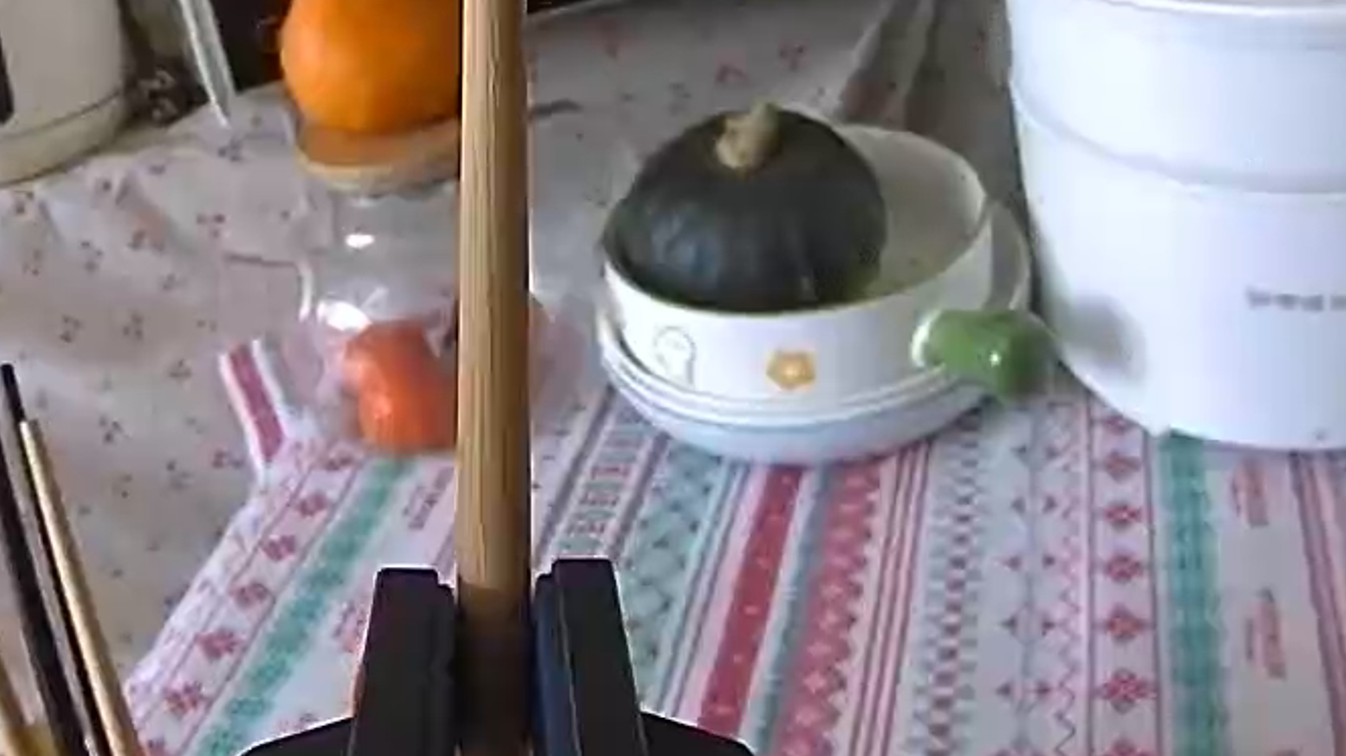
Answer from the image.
The span of the dark squash from edge to edge is 10.3 cm.
Between the dark squash and the white pot at 1269,76, the nearer to the camera turns out to be the white pot.
